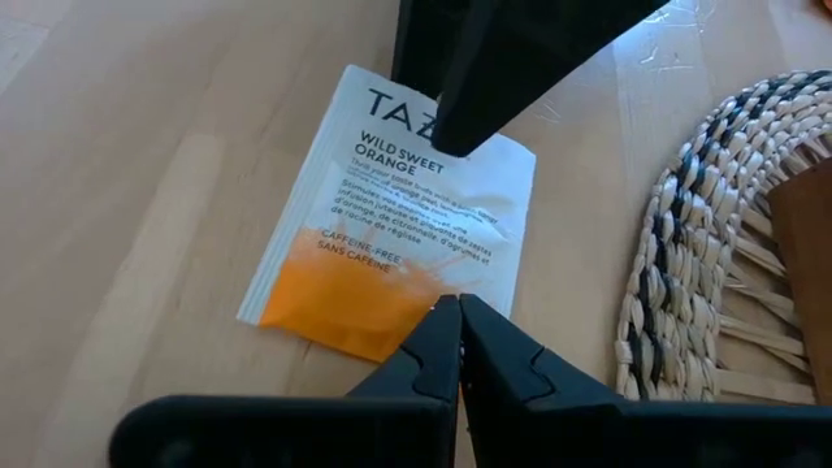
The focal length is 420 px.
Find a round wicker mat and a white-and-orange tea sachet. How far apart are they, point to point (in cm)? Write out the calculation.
Round wicker mat: pixel (688, 260), depth ≈ 13.4 cm
White-and-orange tea sachet: pixel (395, 213), depth ≈ 12.0 cm
Gap in the image plane ≈ 9.4 cm
Depth gap = 13.4 − 12.0 = 1.4 cm
Total distance = √(gap in the image plane² + depth gap²) = √(9.4² + 1.4²) = 9.5 cm
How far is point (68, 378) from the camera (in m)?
0.088
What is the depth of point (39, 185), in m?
0.102
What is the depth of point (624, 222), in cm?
13.7
